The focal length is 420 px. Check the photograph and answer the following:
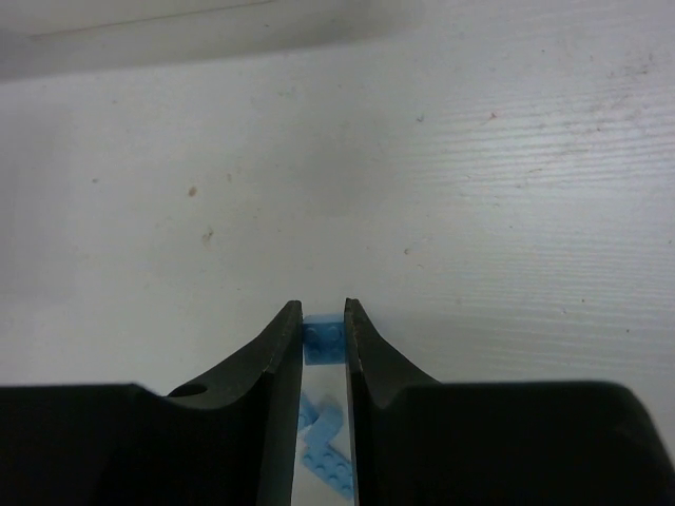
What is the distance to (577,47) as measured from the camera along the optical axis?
18.0cm

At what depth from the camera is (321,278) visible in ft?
0.697

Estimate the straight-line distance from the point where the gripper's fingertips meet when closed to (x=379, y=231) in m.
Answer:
0.068

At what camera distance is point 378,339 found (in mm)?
105

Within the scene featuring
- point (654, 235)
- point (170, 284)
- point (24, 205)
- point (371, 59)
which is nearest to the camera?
point (654, 235)

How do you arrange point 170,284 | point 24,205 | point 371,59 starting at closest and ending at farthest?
point 371,59, point 170,284, point 24,205

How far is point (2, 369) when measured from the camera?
10.81 inches

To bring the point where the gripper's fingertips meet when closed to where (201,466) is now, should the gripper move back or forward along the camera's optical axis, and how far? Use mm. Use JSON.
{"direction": "back", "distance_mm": 102}

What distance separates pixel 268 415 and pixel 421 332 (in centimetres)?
13.8

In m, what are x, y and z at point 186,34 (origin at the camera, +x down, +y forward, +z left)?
(-0.126, 0.233, 0.087)

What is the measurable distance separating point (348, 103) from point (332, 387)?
5.63 inches

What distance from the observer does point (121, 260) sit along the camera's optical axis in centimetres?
24.7

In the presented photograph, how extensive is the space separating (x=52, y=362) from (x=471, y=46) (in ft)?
0.996

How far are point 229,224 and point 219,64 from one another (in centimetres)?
8.8

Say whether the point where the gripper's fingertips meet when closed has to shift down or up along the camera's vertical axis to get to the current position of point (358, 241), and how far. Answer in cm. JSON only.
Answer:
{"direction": "up", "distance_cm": 2.6}

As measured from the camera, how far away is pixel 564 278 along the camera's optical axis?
0.182 metres

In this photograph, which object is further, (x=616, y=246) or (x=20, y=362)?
(x=20, y=362)

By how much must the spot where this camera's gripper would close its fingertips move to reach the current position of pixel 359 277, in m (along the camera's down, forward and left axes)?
(-0.008, 0.058, -0.015)

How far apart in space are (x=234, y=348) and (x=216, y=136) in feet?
0.382

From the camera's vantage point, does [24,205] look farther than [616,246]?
Yes

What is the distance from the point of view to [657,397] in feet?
0.565

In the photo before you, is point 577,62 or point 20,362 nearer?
point 577,62

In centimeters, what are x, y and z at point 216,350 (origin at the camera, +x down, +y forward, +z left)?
(5.2, 23.0, 6.8)

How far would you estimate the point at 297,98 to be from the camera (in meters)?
0.215

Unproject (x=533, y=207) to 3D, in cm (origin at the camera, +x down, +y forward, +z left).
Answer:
(-2.2, 18.5, -8.6)

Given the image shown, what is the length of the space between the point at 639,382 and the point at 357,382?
158mm

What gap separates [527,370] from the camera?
7.32 inches
